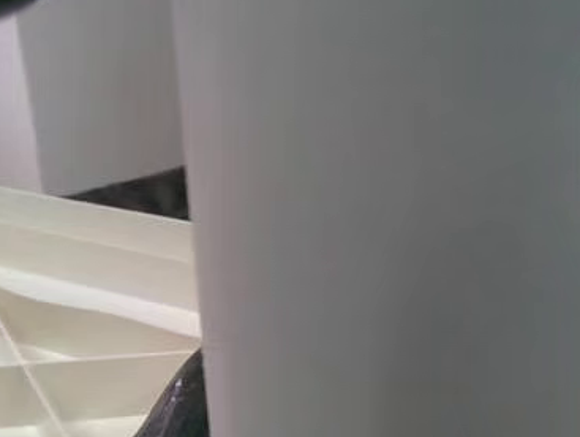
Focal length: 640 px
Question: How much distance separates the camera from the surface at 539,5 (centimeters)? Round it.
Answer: About 4 cm from the camera.

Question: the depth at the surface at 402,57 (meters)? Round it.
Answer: It's roughly 0.04 m from the lens.

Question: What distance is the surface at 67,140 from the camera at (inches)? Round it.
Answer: It's about 34 in away.

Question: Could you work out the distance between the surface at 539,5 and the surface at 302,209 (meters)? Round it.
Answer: I get 0.02 m.

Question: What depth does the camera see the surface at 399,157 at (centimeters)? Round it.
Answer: Its depth is about 4 cm.

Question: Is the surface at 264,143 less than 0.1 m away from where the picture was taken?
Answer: yes

